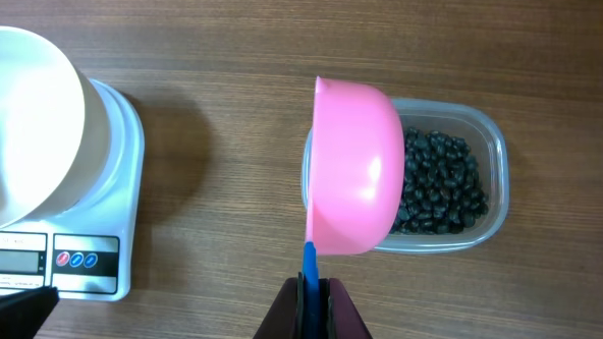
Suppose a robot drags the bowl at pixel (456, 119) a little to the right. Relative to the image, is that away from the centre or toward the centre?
away from the centre

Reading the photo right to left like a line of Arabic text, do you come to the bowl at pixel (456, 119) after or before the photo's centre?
before

